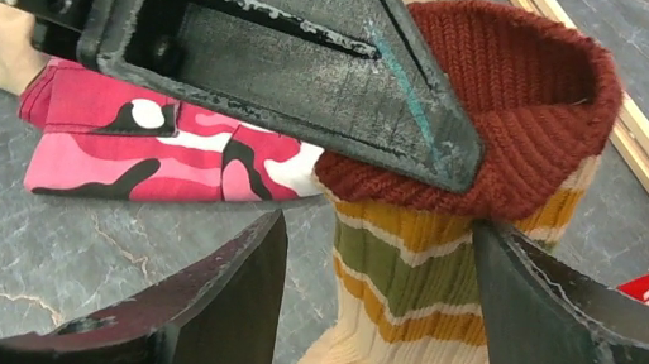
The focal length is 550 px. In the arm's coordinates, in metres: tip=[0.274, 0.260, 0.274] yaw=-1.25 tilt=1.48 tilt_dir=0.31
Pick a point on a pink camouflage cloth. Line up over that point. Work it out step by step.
Pink camouflage cloth: pixel (133, 145)
Where the gripper would land: (379, 221)
Offset right in the image: about -0.170 m
Offset up in the image: about 0.178 m
Image right, in the arm's axes = (cos(yaw), sin(yaw)) = (cos(-1.25), sin(-1.25)) = (0.315, -0.949)
Image up, in the arm's axes = (-sin(yaw), cos(yaw)) = (0.949, 0.315)
Move = offset right * image right + offset up * image up = -0.170 * (0.315, -0.949) + 0.178 * (0.949, 0.315) = (0.115, 0.217) m
New position = tip + move = (0.274, 0.260) + (0.115, 0.217) = (0.389, 0.477) m
Length of the move = sqrt(0.115^2 + 0.217^2) = 0.246 m
Lined up already (within 0.02 m)? 0.246 >= 0.02, so no
